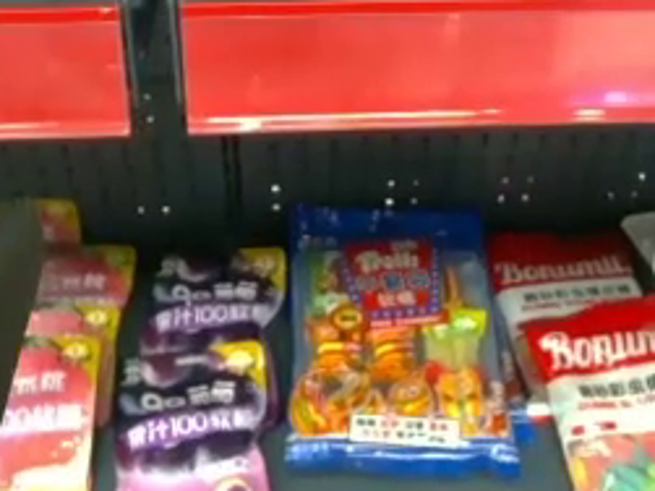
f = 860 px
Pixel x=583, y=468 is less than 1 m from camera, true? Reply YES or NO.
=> YES
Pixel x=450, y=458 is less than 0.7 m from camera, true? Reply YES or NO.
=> YES
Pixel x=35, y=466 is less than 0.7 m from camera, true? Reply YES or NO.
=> YES
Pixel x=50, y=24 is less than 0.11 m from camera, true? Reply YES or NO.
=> NO
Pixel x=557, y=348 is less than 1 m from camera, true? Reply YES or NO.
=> YES
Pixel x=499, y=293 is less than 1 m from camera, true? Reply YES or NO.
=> YES
